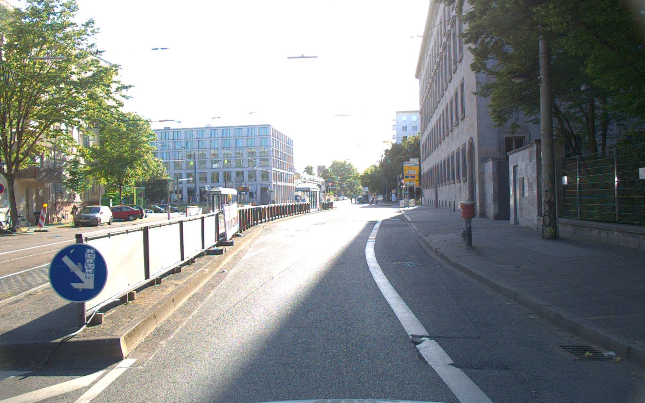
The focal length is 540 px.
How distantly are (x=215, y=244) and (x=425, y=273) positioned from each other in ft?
20.1

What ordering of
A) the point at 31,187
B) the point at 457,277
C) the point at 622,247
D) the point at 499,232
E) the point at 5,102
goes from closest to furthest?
the point at 457,277
the point at 622,247
the point at 499,232
the point at 5,102
the point at 31,187

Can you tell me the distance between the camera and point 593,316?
652 cm

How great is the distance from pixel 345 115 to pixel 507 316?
47.0m

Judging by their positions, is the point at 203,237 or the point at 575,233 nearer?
the point at 203,237

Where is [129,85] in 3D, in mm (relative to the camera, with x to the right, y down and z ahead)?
(-12641, -6845, 34605)

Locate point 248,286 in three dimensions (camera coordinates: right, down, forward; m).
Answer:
(-1.41, 1.48, 9.58)

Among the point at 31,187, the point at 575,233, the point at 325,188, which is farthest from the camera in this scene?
the point at 325,188

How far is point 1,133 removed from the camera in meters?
31.4

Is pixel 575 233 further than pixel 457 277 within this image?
Yes

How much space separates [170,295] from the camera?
25.1ft

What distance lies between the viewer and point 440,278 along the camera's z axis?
1049 cm

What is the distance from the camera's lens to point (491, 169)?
1152 inches

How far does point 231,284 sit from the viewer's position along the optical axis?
9.80m

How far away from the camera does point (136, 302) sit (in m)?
7.03

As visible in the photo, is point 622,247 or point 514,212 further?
point 514,212

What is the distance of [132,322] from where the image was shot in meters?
5.58

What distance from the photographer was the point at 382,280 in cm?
1008

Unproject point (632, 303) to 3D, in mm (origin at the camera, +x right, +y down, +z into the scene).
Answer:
(3929, 1299, 7006)

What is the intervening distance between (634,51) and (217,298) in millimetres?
9283

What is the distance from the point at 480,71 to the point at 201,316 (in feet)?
45.7

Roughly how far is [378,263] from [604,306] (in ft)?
20.3

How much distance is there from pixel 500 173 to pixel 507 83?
1216 cm
